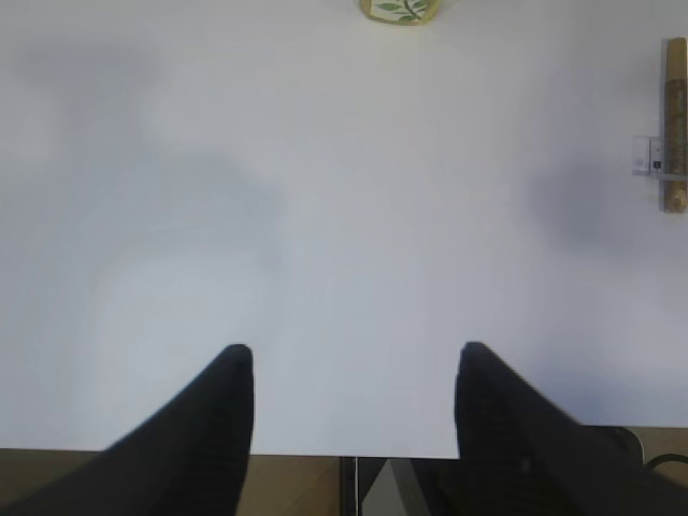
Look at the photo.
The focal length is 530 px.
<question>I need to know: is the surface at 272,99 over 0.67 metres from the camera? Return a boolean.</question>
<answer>false</answer>
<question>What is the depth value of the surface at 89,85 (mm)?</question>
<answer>That's 388 millimetres.</answer>
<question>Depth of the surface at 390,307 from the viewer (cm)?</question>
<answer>Its depth is about 38.0 centimetres.</answer>
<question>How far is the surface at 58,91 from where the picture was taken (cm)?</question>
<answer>Looks like 38.7 centimetres.</answer>
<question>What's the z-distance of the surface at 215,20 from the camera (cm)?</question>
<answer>It's about 39.5 centimetres away.</answer>
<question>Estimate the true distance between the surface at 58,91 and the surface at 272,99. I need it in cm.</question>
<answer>Looks like 15.4 centimetres.</answer>
